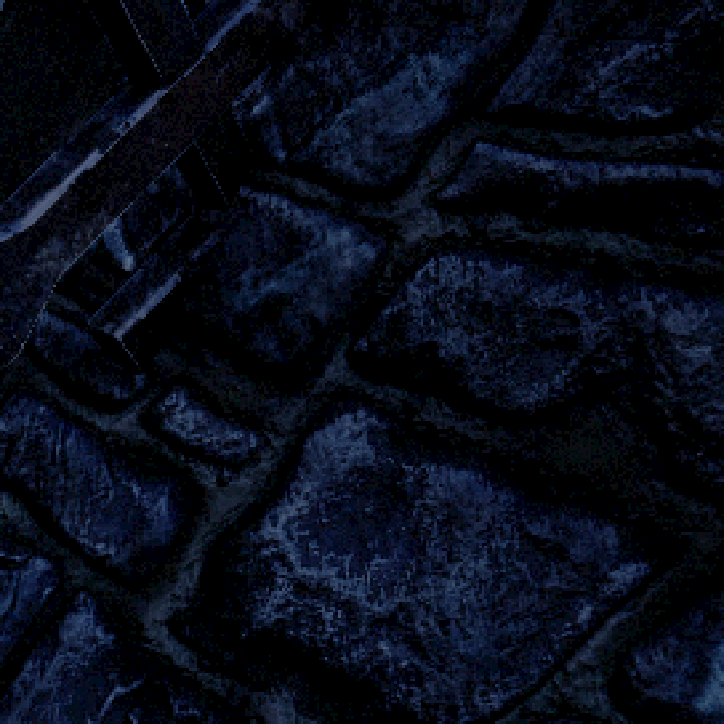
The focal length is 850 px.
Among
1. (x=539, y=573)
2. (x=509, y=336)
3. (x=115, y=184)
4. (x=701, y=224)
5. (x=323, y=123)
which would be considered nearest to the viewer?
(x=539, y=573)

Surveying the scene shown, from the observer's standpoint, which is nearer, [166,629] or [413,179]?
[166,629]

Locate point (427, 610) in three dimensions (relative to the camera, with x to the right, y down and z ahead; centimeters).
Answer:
(10, 42, 143)

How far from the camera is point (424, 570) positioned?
1.47m

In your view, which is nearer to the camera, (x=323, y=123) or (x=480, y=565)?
(x=480, y=565)

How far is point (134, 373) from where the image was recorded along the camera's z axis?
204 centimetres

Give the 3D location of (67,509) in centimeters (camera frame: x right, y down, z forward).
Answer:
(-69, 35, 188)

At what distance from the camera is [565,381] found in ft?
5.00

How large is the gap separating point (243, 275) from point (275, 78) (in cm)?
52

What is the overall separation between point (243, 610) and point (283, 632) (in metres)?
0.10

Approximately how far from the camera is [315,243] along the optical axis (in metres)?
1.92

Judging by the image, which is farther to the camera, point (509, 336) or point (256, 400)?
point (256, 400)

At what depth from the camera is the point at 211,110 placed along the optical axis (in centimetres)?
196

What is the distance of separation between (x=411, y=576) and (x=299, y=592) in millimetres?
213

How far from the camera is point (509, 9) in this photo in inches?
72.3

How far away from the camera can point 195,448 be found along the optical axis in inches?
72.0

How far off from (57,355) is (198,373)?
51 cm

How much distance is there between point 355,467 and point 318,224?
58 centimetres

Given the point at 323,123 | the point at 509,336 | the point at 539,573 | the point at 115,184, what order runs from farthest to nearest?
the point at 323,123 → the point at 115,184 → the point at 509,336 → the point at 539,573

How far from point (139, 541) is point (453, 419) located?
706 mm

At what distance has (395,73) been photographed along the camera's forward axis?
6.44 ft

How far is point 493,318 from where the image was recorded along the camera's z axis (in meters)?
1.63

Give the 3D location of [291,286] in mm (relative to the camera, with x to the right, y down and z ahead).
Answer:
(-167, -159, 1915)
